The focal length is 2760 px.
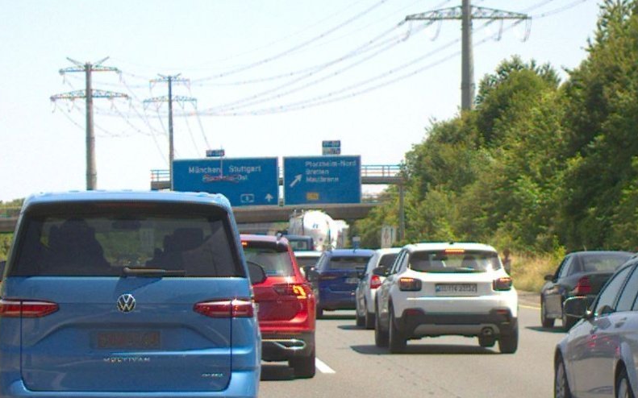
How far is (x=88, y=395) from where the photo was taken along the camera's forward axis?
18.8 meters

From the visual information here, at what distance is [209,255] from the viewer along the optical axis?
1911 cm

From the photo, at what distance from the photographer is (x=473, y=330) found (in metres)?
37.8

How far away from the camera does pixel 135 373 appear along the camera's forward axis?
18779 millimetres

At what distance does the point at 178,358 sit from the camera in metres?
18.8
